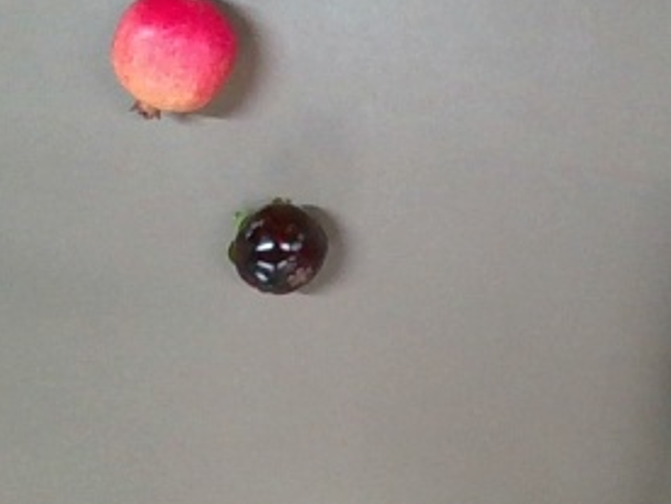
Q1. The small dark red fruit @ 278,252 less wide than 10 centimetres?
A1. Yes

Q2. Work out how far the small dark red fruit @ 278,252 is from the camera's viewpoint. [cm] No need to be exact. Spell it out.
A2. Sixty centimetres

